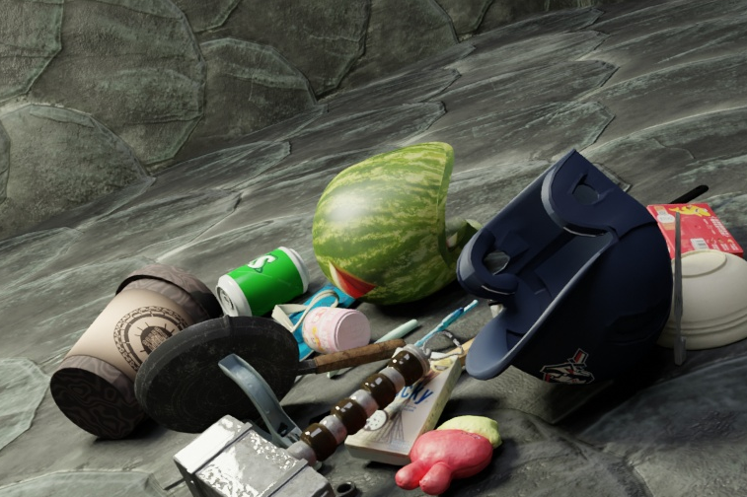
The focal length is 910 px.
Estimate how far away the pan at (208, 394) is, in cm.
113.6
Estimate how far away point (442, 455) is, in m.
0.908
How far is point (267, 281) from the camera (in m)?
1.463
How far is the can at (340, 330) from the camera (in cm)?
126.9
